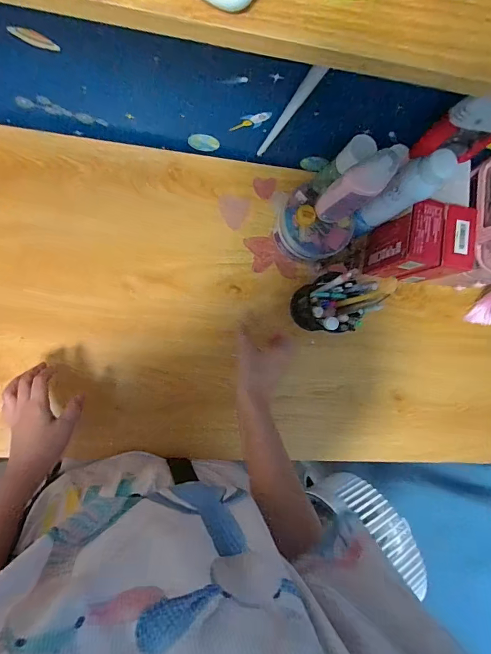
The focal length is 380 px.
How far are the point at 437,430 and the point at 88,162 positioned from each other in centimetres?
86.6

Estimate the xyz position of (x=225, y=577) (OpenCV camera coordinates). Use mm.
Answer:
(-12, 149, 225)

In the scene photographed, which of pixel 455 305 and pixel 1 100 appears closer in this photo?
pixel 1 100

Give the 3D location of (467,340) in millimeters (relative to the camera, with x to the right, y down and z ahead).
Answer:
(465, 29, 791)

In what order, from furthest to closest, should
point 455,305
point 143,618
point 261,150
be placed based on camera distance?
point 455,305
point 261,150
point 143,618

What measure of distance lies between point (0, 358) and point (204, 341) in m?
0.315

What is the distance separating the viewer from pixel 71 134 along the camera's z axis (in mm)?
629

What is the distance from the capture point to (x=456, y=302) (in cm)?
75.1

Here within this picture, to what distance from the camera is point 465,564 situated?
75.2cm

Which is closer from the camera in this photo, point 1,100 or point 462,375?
point 1,100

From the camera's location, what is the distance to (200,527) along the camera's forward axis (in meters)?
0.285

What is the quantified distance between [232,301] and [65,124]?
1.265 ft

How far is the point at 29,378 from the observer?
0.493 metres

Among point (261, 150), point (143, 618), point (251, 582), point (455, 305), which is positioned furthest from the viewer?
point (455, 305)

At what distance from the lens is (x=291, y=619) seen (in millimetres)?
197

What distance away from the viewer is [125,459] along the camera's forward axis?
0.560 meters

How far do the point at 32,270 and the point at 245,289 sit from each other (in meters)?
0.346

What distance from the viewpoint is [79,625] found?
7.66 inches

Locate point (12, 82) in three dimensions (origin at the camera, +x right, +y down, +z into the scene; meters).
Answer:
(-0.319, -0.335, 0.515)

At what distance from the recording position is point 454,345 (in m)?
0.806

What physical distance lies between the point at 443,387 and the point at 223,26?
2.689 ft

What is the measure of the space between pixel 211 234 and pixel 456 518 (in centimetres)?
75.6
